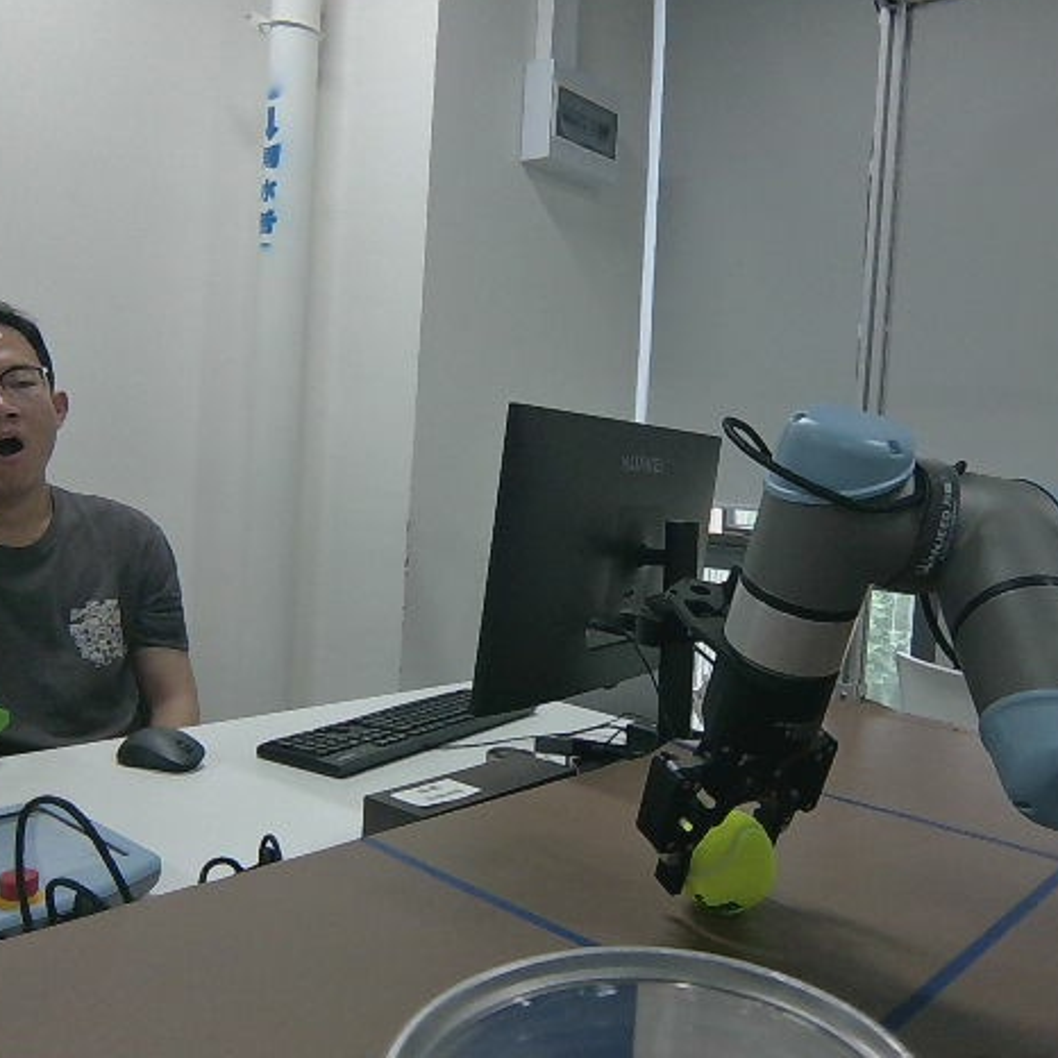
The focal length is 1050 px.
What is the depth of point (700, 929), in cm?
67.5
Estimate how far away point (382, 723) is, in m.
1.449
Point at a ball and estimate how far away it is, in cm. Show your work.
Pixel: (732, 866)
Edge pixels: (696, 905), (767, 834)
Size in pixels = √((767 - 696)² + (905 - 834)²) = 100 px
True size ≈ 6.5 cm
Distance = focal length · true size / size in pixels = 1050 · 6.5 / 100 = 68.2 cm
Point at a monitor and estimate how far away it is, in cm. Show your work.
Pixel: (600, 518)
Edge pixels: (582, 694), (617, 421)
Size in pixels = √((617 - 582)² + (694 - 421)²) = 275 px
True size ≈ 31.9 cm
Distance = focal length · true size / size in pixels = 1050 · 31.9 / 275 = 121.8 cm
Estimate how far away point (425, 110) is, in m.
2.400
